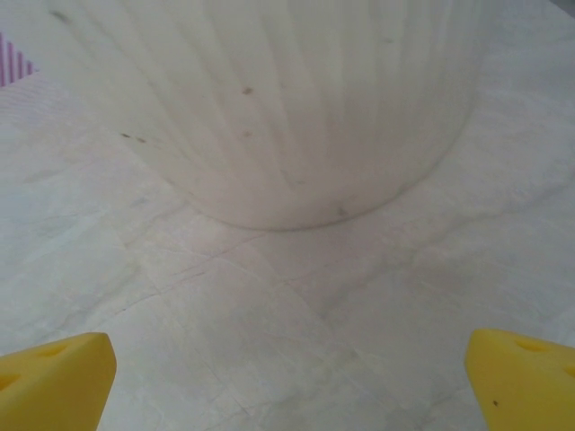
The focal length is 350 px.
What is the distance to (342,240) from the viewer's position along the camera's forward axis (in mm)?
189

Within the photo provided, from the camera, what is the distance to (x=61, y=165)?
0.972 feet

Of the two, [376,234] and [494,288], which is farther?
[376,234]

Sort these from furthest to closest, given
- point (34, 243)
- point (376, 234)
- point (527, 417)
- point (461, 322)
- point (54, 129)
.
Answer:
point (54, 129) → point (34, 243) → point (376, 234) → point (461, 322) → point (527, 417)

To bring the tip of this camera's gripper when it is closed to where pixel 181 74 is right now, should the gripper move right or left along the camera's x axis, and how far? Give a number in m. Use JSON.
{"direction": "left", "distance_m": 0.031}

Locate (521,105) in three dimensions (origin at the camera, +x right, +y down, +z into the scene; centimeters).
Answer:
(13.8, -6.4, 20.2)

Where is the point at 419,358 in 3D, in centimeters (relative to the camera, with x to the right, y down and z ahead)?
(5.8, 6.1, 15.0)

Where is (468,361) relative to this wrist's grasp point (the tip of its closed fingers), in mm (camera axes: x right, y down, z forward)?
(48, 4, 1)

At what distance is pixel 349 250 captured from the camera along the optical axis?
18.4 cm

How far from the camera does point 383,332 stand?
15.9 centimetres

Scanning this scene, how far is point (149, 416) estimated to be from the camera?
0.169 meters

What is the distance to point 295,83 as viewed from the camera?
108 mm

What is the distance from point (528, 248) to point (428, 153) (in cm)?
6.3

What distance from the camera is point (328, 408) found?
5.89 inches

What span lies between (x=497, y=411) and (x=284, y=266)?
121mm

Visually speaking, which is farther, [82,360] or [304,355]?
[304,355]

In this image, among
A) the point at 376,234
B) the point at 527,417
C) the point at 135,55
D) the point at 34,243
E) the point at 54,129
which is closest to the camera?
the point at 527,417

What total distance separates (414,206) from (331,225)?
1.77 inches

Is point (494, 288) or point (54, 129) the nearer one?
point (494, 288)

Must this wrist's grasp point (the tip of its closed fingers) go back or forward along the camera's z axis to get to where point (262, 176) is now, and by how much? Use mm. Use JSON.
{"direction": "forward", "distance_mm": 56}

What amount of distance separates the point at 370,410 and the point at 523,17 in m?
0.268

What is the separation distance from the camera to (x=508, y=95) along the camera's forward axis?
20.8 centimetres

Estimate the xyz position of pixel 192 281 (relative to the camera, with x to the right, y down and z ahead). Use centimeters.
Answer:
(-5.2, 3.7, 20.1)

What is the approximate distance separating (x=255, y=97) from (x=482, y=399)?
10.4cm

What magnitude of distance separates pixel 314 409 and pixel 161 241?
0.134 meters

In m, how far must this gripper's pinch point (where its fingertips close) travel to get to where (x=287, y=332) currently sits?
0.081

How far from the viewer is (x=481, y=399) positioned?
0.088m
